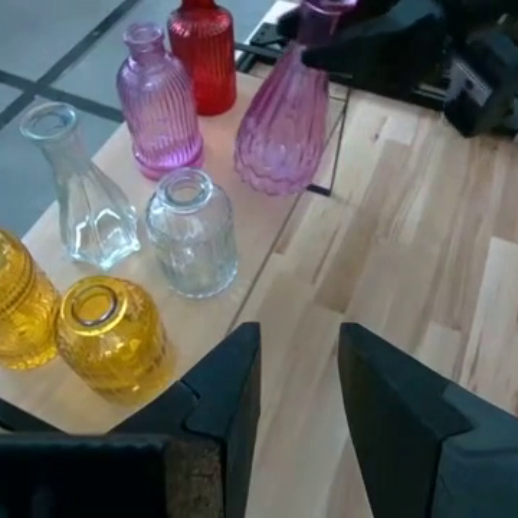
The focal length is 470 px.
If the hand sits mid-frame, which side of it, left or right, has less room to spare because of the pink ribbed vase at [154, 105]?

left

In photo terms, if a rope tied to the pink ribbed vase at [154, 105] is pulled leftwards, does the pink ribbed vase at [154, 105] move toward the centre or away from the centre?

away from the centre

